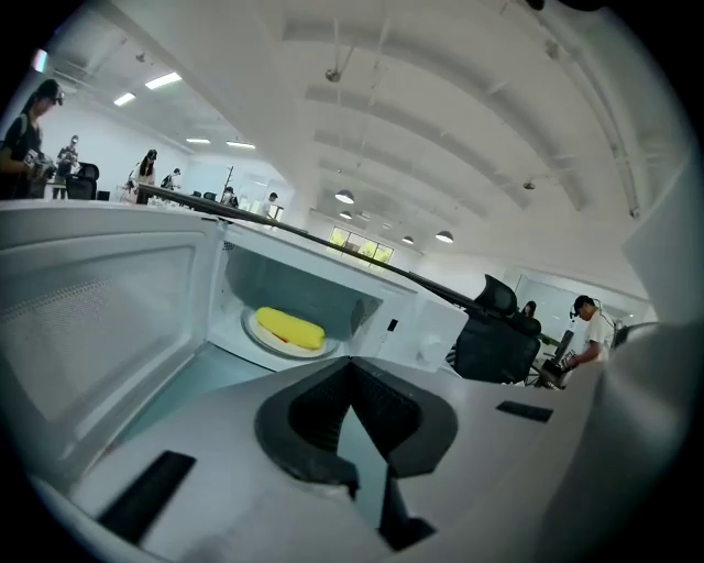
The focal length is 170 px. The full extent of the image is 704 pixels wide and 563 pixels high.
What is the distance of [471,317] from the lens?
727 millimetres

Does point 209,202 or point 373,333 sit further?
point 209,202

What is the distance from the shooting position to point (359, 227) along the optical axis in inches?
256.18

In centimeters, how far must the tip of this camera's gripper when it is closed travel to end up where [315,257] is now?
16.3

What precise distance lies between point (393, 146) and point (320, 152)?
2.279 m

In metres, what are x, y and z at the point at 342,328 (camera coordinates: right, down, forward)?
(-0.019, 0.140, 0.444)

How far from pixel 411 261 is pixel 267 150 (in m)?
6.001

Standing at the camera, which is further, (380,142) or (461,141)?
(380,142)

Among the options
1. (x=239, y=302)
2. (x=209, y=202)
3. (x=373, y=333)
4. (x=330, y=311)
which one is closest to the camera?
(x=373, y=333)

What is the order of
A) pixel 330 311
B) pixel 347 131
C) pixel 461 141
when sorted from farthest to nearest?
pixel 347 131, pixel 461 141, pixel 330 311

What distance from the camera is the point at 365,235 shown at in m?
6.488

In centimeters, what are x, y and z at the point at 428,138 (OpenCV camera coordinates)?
(155.2, -275.4, 252.9)

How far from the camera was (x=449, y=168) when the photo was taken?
3097 millimetres

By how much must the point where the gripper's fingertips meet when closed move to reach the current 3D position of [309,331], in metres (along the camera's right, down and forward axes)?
(-0.087, 0.054, 0.204)

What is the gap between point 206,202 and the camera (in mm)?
830

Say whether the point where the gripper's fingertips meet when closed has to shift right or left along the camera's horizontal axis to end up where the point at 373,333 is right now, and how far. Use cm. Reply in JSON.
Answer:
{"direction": "right", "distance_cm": 3.2}

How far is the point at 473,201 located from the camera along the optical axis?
3722 mm

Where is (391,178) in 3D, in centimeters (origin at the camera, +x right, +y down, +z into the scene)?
(123.6, -295.8, 448.3)

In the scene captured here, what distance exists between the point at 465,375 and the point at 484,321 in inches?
11.92

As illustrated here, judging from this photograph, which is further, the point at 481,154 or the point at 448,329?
the point at 481,154

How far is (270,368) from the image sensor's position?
288mm

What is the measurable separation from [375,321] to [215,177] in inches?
233.42

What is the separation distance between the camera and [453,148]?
8.350 feet

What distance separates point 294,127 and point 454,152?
345.2cm

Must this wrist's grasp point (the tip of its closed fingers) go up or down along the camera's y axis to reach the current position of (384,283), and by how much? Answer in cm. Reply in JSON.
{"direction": "up", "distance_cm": 4.4}

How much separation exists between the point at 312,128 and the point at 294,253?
4.942 metres

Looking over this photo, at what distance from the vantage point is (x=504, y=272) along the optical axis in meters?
3.691
